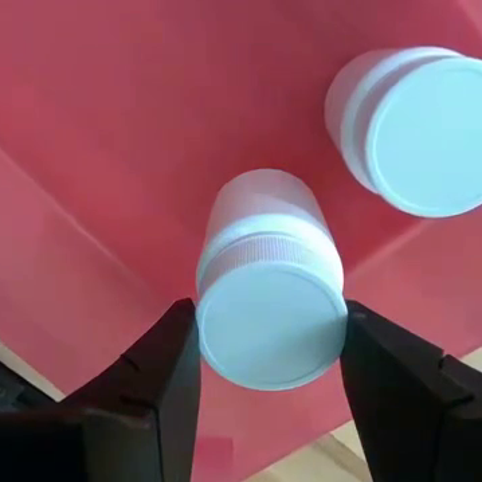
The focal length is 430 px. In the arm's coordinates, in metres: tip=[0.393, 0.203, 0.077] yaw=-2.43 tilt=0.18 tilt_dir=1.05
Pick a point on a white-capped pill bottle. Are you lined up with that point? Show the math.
White-capped pill bottle: at (267, 287)
Spot straight below the gripper: (275, 314)
Error right in the image ~ -0.001 m
Error up in the image ~ 0.013 m
Image right, in the arm's axes = (cos(yaw), sin(yaw)) = (cos(-2.43), sin(-2.43)) = (-0.757, -0.653)
Image up, in the arm's axes = (-sin(yaw), cos(yaw)) = (0.653, -0.757)
Move = error right * image right + error up * image up = -0.001 * (-0.757, -0.653) + 0.013 * (0.653, -0.757) = (0.009, -0.009) m
Target = tip + move = (0.393, 0.203) + (0.009, -0.009) = (0.402, 0.194) m
Distance to move = sqrt(0.009**2 + (-0.009)**2) = 0.013 m
Lined up (within 0.02 m)? 0.013 < 0.02, so yes
